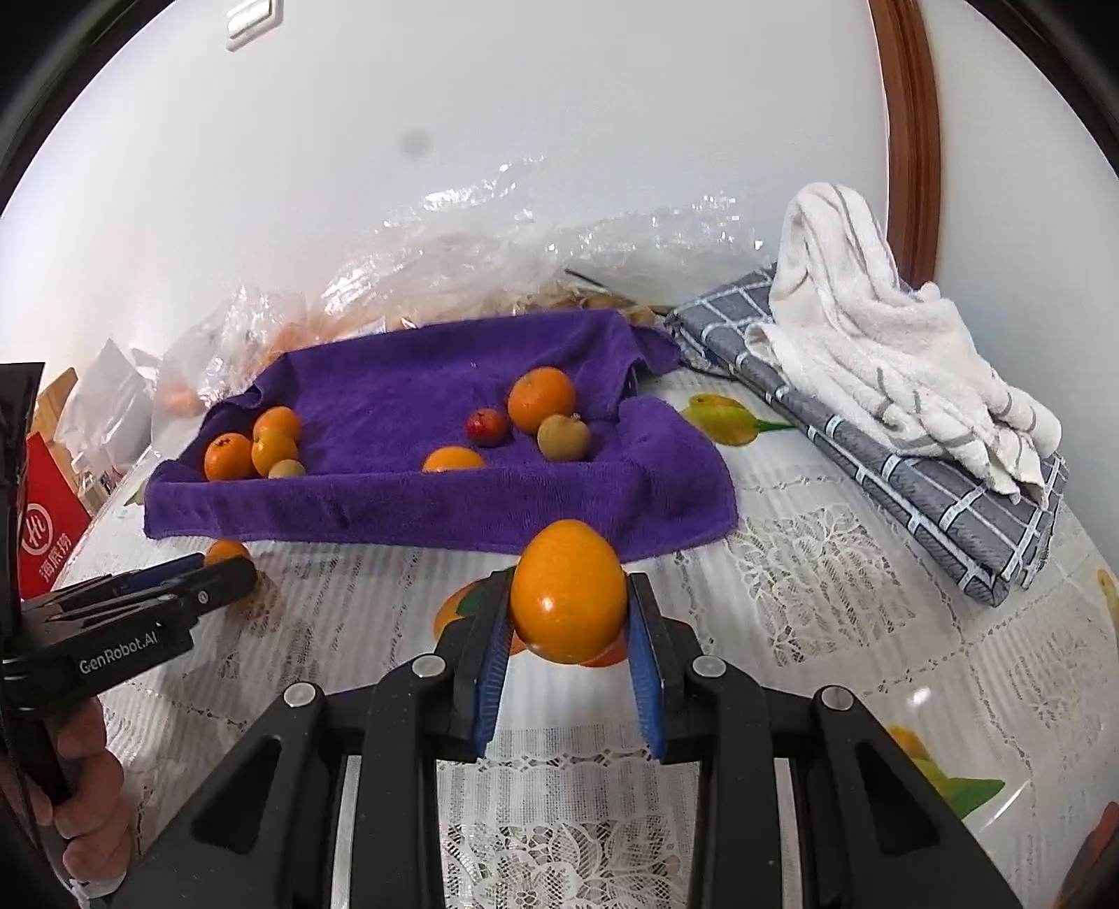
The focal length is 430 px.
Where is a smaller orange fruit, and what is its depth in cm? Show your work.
Pixel: (445, 459)
Edges: (424, 461), (481, 455)
Span in the image = √((481 − 424)² + (461 − 455)²) = 57 px
Actual span ≈ 2.8 cm
Depth = focal length × actual span / span in the image = 430 × 2.8 / 57 = 21.1 cm
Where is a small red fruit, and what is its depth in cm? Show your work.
Pixel: (487, 427)
Edges: (465, 427), (508, 427)
Span in the image = 508 − 465 = 43 px
Actual span ≈ 2.5 cm
Depth = focal length × actual span / span in the image = 430 × 2.5 / 43 = 25.0 cm
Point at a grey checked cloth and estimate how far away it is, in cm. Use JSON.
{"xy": [927, 503], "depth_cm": 15.6}
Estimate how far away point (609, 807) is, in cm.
10.5
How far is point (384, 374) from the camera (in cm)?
34.8
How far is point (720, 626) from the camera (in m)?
0.152
